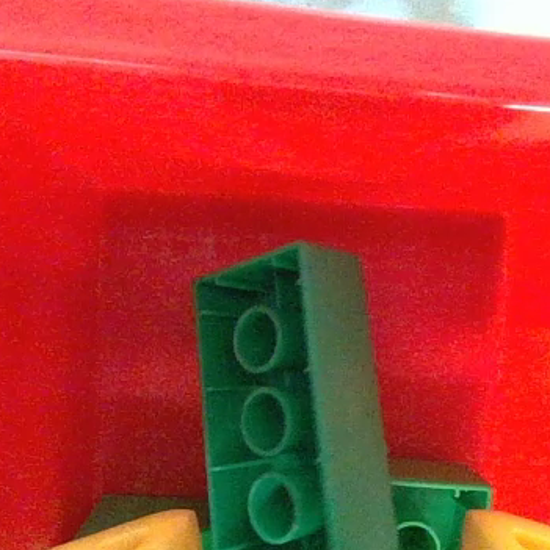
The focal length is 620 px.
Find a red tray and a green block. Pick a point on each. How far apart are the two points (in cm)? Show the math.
Red tray: pixel (57, 149), depth: about 9.8 cm
Green block: pixel (301, 506), depth: about 11.2 cm
Offset across the image: about 7.3 cm
Depth offset = 11.2 - 9.8 = 1.4 cm
Distance = sqrt(offset across the image^2 + depth offset^2) = sqrt(7.3^2 + 1.4^2) = 7.4 cm
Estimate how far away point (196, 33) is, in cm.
6.9
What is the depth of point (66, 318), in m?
0.118
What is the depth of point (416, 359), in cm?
15.1
